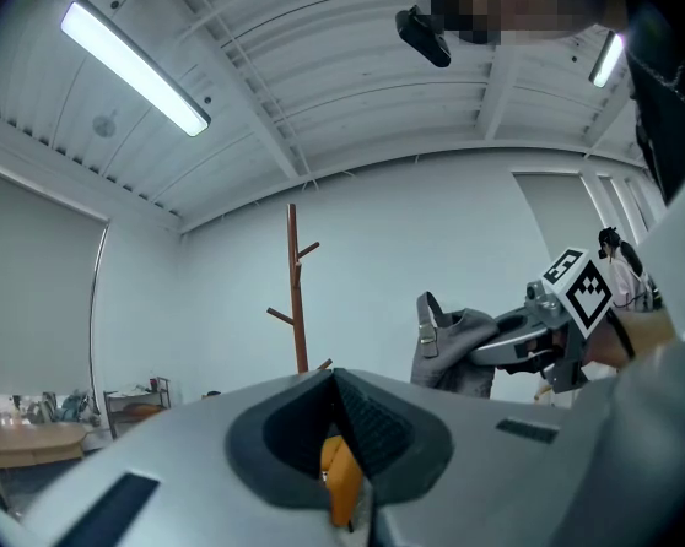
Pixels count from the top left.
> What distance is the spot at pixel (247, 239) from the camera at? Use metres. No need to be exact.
1.9 meters
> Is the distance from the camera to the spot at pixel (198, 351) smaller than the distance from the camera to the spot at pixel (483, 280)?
No
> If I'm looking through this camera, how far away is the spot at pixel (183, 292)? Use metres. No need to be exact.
2.0 meters
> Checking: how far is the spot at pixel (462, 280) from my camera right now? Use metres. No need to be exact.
1.3 meters
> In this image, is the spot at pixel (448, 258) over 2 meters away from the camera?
No
